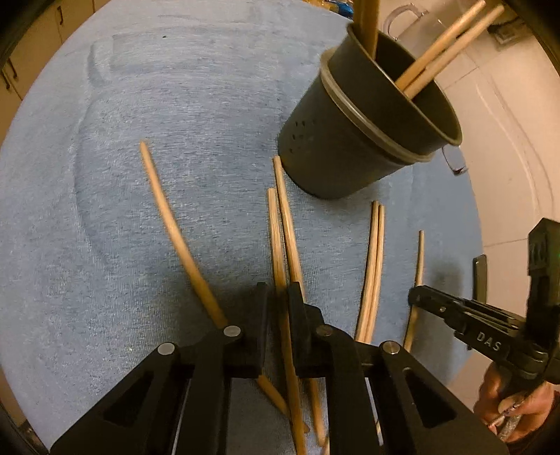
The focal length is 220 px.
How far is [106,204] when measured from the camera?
103 mm

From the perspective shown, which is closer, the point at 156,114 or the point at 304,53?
the point at 156,114

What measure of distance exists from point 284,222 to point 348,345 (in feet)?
0.291

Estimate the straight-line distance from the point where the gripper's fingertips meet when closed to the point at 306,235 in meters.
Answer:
0.041

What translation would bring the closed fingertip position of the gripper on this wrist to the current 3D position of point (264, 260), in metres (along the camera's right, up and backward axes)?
(-0.009, 0.018, -0.002)

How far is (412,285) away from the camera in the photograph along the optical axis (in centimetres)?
17.7

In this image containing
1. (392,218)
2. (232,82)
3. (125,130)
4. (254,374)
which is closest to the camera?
(254,374)

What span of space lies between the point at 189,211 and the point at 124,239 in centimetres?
4.5

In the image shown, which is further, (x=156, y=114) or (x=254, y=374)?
(x=156, y=114)

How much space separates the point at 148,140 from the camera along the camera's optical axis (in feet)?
0.384

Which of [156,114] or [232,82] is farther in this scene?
[232,82]

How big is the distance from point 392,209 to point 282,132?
0.122 meters

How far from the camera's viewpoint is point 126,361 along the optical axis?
0.091 meters

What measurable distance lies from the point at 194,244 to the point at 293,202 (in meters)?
0.070

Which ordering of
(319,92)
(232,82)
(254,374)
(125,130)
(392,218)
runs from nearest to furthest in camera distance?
1. (254,374)
2. (319,92)
3. (125,130)
4. (232,82)
5. (392,218)

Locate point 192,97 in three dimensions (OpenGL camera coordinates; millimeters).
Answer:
(-66, 104, -132)

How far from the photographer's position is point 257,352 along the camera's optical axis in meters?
0.070

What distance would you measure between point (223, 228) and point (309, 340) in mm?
82

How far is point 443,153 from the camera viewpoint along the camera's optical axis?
0.835 ft

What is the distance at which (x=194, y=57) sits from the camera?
0.137 meters

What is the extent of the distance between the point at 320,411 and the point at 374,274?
4.69 inches

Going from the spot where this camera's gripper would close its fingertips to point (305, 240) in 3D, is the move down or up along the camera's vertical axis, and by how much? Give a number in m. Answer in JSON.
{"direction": "up", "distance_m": 0.030}

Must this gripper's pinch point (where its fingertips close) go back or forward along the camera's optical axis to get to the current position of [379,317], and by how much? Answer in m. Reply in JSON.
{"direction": "forward", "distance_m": 0.027}

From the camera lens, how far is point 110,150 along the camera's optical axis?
10.6cm

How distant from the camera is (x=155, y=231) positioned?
11.3cm

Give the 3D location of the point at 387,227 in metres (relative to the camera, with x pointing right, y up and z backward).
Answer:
(0.098, 0.005, -0.175)

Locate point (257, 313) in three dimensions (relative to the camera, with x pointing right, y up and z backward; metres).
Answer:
(-0.010, -0.036, -0.092)
